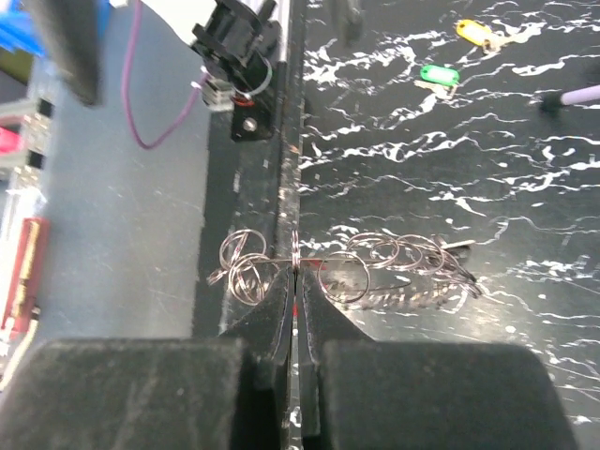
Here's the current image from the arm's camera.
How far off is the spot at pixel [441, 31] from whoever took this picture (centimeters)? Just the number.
48.9
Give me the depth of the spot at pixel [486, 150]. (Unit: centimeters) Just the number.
44.3
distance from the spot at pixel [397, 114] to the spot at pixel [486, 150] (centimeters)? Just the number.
12.0
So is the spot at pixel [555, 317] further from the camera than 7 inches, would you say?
yes
